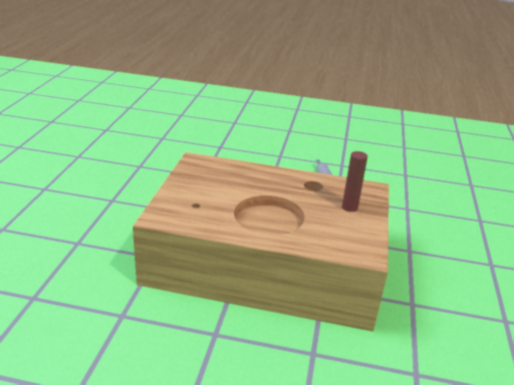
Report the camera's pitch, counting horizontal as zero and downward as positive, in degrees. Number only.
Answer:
32
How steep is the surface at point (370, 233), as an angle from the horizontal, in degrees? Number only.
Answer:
0
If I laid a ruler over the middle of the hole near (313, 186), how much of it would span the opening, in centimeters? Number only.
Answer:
1.2
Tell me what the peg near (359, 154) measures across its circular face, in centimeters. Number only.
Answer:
0.9
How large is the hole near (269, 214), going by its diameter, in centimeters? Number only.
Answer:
3.9
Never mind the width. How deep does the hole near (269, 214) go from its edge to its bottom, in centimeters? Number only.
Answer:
0.7
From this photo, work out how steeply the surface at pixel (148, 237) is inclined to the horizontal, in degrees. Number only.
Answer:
90
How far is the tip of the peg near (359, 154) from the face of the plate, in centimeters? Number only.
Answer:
3.4
